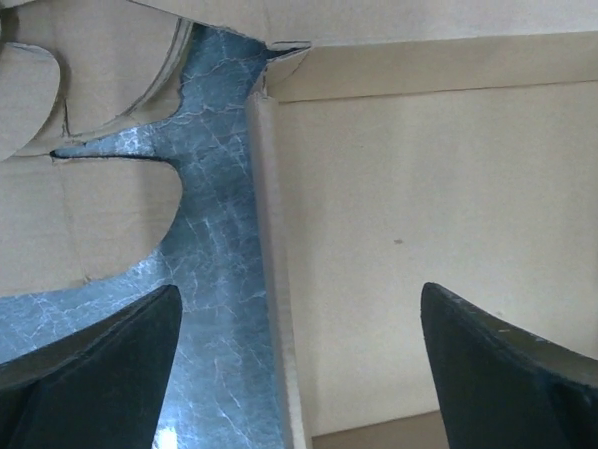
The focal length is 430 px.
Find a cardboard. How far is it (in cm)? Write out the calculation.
Location: (31, 225)
Edges: (18, 159), (32, 292)
Apparent size = √((32 − 18)² + (292 − 159)²) = 134 px
Actual size ≈ 5.9 cm
Distance from the camera = focal length × actual size ÷ apparent size = 430 × 5.9 ÷ 134 = 18.9 cm
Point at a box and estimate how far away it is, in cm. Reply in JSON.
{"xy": [487, 132], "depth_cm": 21.7}
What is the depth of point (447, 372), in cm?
12.1
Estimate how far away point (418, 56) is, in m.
0.155
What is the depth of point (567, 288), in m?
0.250
